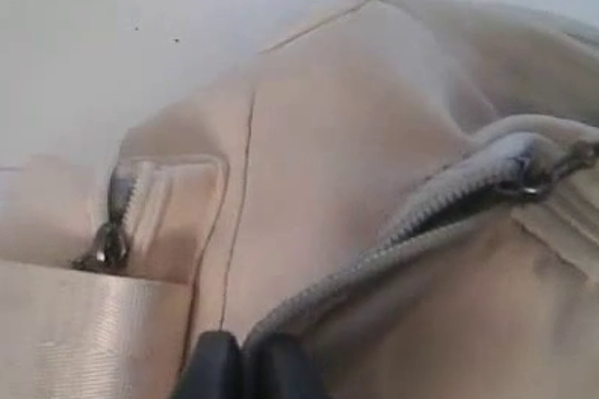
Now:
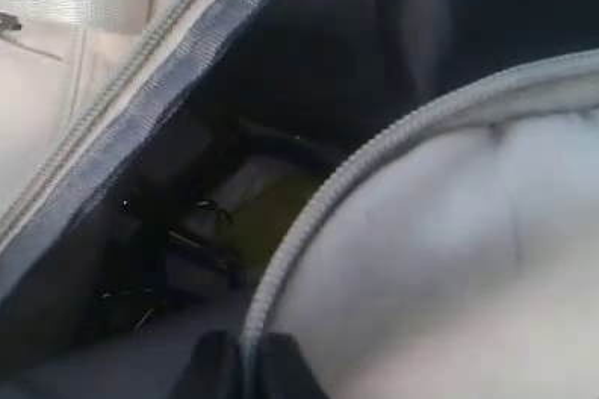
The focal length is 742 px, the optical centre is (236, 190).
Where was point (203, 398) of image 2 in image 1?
on the gripper
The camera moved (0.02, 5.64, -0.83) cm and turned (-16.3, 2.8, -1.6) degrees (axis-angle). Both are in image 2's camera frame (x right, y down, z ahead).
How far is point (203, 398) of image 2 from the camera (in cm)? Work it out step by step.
Same point in image 1: it moves with the camera, so can't triangulate
Depth by eye ~ 9.3 cm
